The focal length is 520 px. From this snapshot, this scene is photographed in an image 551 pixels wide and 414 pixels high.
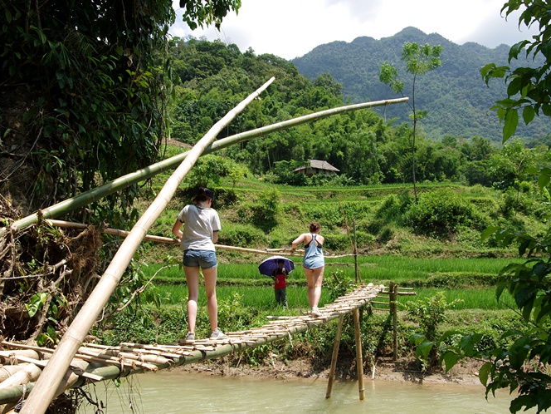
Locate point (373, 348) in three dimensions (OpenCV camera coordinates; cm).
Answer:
(159, 230, 836)

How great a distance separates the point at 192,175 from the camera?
18.0 meters

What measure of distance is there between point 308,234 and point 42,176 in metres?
2.62

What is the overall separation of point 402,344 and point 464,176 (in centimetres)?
2437

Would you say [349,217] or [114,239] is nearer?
[114,239]

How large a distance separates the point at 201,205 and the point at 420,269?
33.2 feet

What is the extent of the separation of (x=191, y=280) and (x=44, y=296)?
0.96 meters

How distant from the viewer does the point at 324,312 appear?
4765mm

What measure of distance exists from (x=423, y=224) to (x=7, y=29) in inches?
605

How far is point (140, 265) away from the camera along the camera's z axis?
14.3 ft

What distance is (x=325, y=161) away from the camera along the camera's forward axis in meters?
29.8

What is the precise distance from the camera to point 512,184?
19.6 metres

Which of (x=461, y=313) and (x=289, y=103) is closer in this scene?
(x=461, y=313)

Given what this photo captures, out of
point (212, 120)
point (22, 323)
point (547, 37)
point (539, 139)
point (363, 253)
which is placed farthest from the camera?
point (539, 139)

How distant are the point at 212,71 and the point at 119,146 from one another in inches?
1434

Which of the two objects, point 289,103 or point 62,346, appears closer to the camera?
point 62,346

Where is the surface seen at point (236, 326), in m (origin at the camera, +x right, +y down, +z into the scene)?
(-0.67, 2.02, 8.77)

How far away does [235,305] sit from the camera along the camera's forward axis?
900 centimetres

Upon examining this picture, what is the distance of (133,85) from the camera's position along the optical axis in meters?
3.85

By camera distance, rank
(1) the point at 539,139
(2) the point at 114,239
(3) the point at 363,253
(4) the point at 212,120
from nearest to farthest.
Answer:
(2) the point at 114,239
(3) the point at 363,253
(4) the point at 212,120
(1) the point at 539,139

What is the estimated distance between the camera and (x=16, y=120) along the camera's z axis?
10.4 ft

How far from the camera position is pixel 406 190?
20.6 metres

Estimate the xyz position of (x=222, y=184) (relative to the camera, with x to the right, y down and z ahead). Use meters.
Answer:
(-1.95, -0.81, 19.10)
